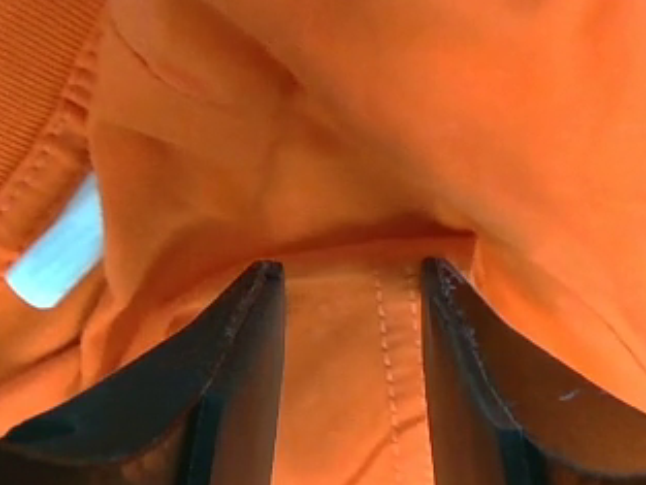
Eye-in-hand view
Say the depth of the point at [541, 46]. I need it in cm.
roughly 13.5 cm
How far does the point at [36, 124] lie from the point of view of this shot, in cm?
roughly 13.5 cm
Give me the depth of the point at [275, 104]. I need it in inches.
roughly 5.5 in
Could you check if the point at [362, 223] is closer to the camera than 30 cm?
yep
